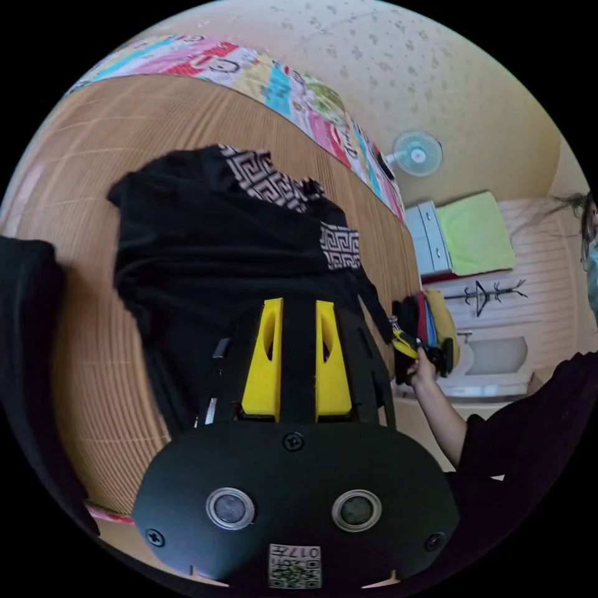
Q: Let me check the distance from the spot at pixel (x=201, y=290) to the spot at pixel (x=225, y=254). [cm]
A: approx 5.5 centimeters
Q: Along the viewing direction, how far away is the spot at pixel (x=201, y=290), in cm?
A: Its depth is about 19.7 centimeters.
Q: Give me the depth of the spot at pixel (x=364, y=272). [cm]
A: 45.2 centimeters.
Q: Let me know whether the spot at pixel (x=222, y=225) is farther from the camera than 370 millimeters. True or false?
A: False.
